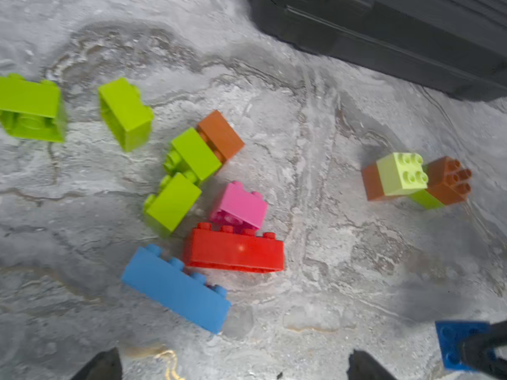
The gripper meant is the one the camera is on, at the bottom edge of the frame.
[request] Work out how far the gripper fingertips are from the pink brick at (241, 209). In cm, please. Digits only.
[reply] 10.6
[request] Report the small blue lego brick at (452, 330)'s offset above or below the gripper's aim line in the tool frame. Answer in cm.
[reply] 8.9 down
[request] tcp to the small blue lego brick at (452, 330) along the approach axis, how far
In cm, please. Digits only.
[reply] 9.2
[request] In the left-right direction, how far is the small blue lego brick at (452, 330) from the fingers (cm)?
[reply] 16.8 to the right
